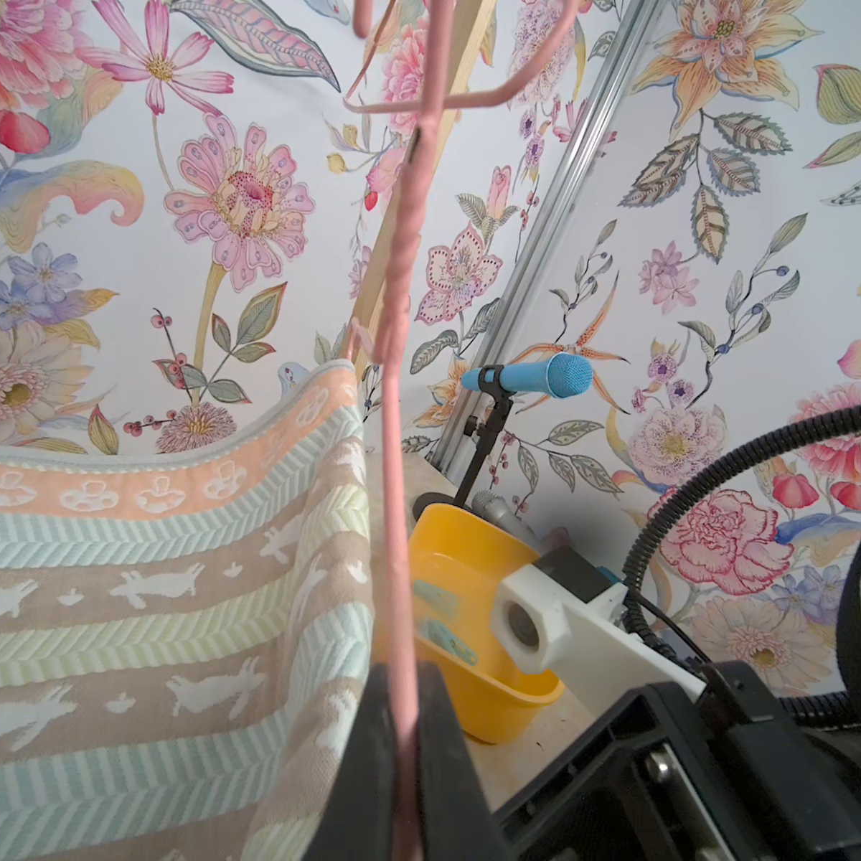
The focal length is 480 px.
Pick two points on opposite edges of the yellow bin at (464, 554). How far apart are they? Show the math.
Real span ~ 25.3 cm
Opposite edges: (460, 509), (503, 742)
Span in pixels = sqrt((503 - 460)**2 + (742 - 509)**2) = 237 px
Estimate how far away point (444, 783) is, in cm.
6.6
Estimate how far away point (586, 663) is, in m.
0.19
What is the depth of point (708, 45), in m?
0.67
